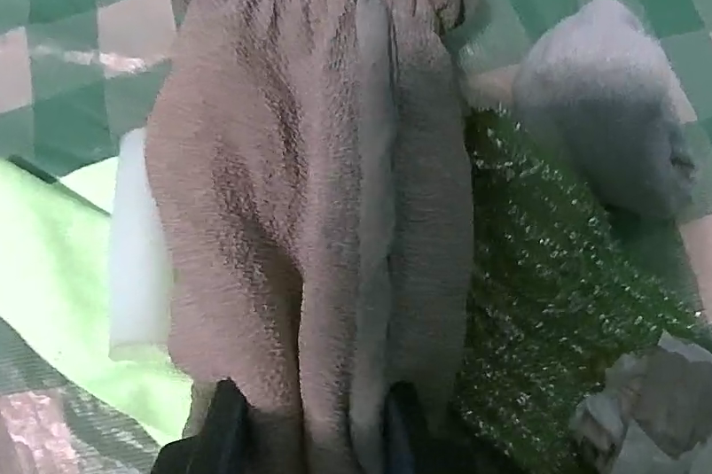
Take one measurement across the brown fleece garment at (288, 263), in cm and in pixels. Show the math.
Physical size: about 6.9 cm
Edge pixels: (167, 261), (471, 268)
Size in pixels = sqrt((471 - 167)^2 + (268 - 261)^2) = 304 px
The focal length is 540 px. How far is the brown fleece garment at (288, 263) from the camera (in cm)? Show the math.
Distance = focal length * physical size / size in pixels = 540 * 6.9 / 304 = 12.3 cm
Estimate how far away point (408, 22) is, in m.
0.12
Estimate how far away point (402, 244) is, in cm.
11.5
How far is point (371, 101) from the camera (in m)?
0.11
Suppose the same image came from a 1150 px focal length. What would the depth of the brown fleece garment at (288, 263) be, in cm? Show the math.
Distance = focal length * physical size / size in pixels = 1150 * 6.9 / 304 = 26.1 cm
